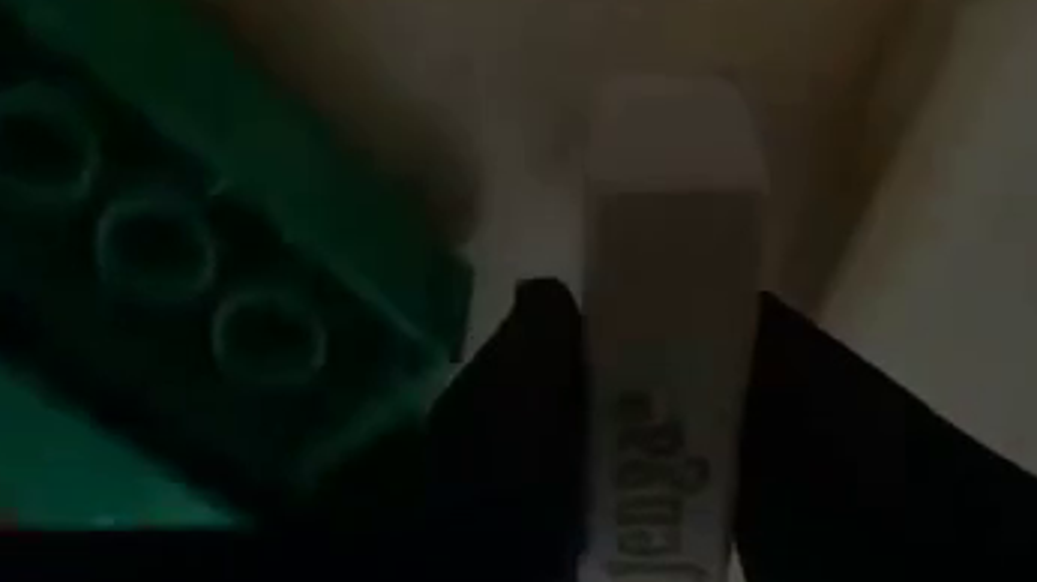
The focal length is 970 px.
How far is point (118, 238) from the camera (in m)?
0.105
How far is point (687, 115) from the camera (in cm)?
8.9
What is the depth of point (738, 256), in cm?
8.1
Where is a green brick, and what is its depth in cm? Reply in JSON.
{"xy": [226, 277], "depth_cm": 10.8}
